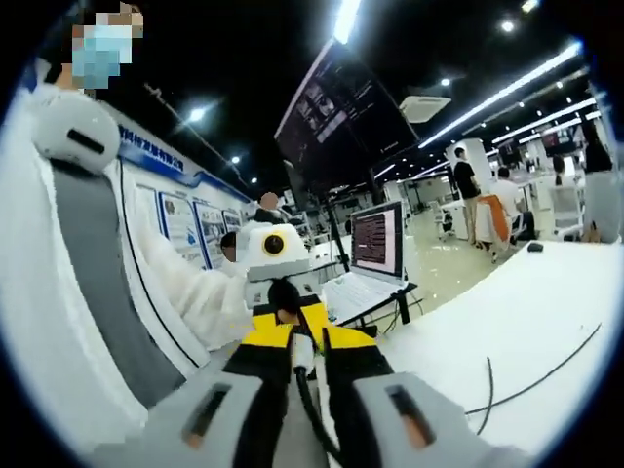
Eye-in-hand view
Q: distance from the surface at (214,176) to the surface at (228,150)?
A: about 0.52 m
Q: How far apart, point to point, are the surface at (329,131) and the surface at (170,326)?
A: about 0.63 m
Q: how far away is the surface at (228,150) from the camera in this shot
A: about 3.06 m
Q: Is the surface at (191,110) farther from the camera than the surface at (214,176), or is it the other way around?
A: the surface at (214,176)
Q: Determine whether the surface at (253,189) is located at a distance greater than 2 m from the camera. (Y/N)
A: Y
